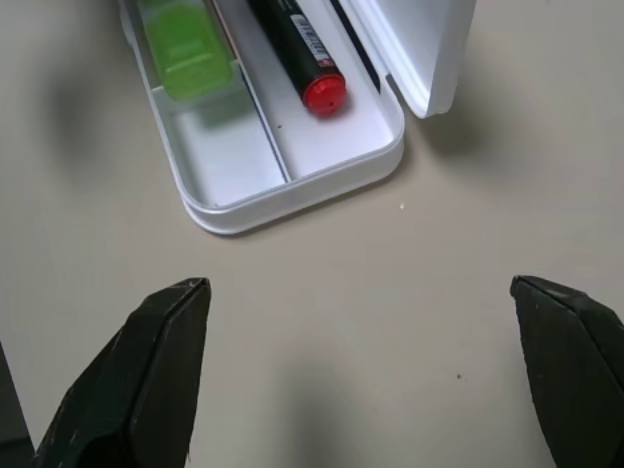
Please tell me the depth of the red marker at (x=282, y=26) as seen from the camera.
[A] 43.9cm
[B] 10.5cm
[C] 21.5cm
C
Kindly provide the distance between the red marker at (x=282, y=26) and pixel (x=291, y=110).
[A] 1.8cm
[B] 1.0cm
[C] 6.4cm
[D] 3.4cm
D
What depth would a depth sensor at the camera report for pixel (x=56, y=363)?
[A] 18.0cm
[B] 8.4cm
[C] 38.9cm
[D] 84.0cm
A
What distance is there between pixel (x=591, y=292) and pixel (x=39, y=423)?
[A] 6.7cm
[B] 11.4cm
[C] 19.2cm
[D] 4.0cm
C
Which of these is closer to the viewer: pixel (x=39, y=423) or pixel (x=291, y=110)?
[A] pixel (x=39, y=423)
[B] pixel (x=291, y=110)
A
